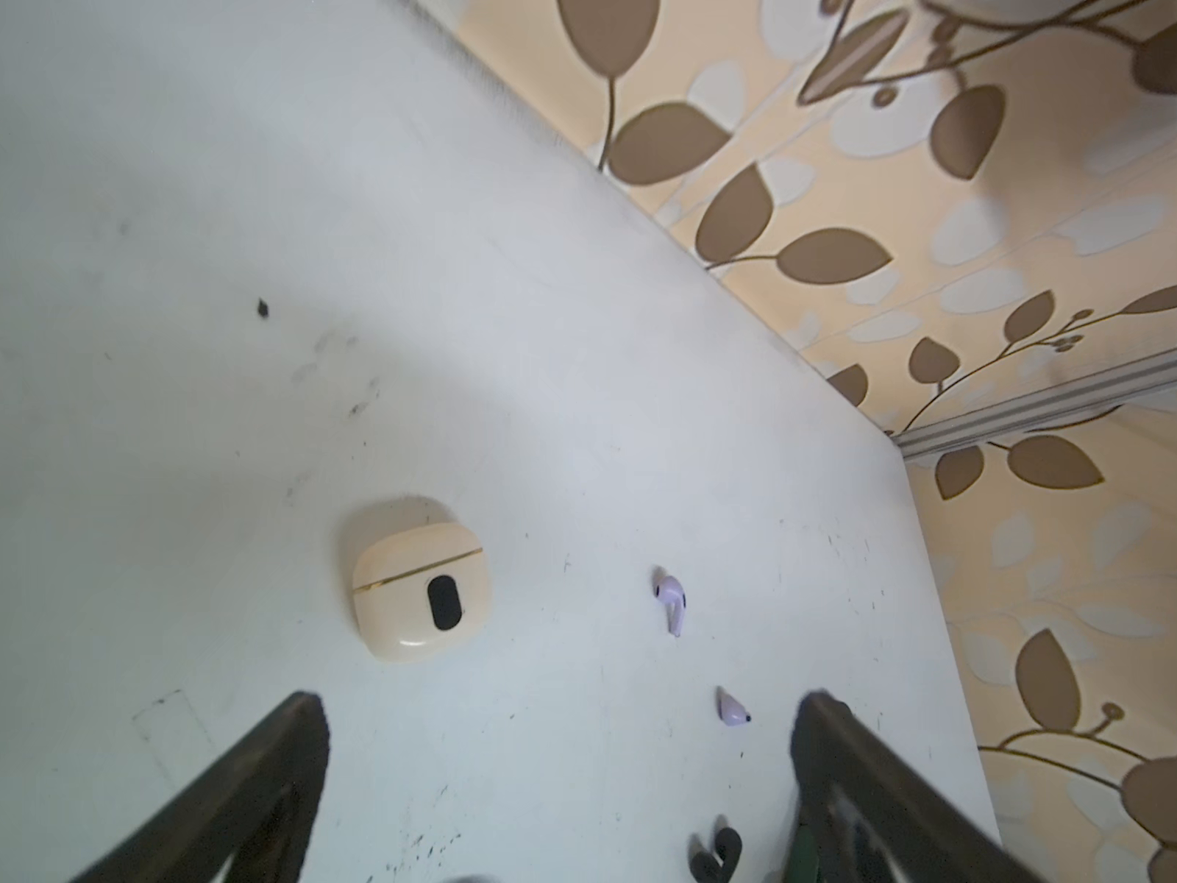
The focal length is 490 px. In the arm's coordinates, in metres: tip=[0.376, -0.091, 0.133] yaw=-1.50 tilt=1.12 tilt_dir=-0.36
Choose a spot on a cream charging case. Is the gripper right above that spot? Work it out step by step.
Cream charging case: pixel (418, 575)
Going straight down, the gripper lands at: (337, 728)
Offset right in the picture ~ 0.011 m
Offset up in the picture ~ 0.046 m
Picture right, in the arm's axes = (cos(yaw), sin(yaw)) = (cos(-1.50), sin(-1.50)) = (0.071, -0.997)
Picture up, in the arm's axes = (-sin(yaw), cos(yaw)) = (0.997, 0.071)
Move = offset right * picture right + offset up * picture up = 0.011 * (0.071, -0.997) + 0.046 * (0.997, 0.071) = (0.047, -0.008) m
Target = tip + move = (0.376, -0.091) + (0.047, -0.008) = (0.423, -0.099) m
Length of the move = sqrt(0.047**2 + (-0.008)**2) = 0.048 m
Lined up (within 0.02 m)? 0.048 >= 0.02, so no
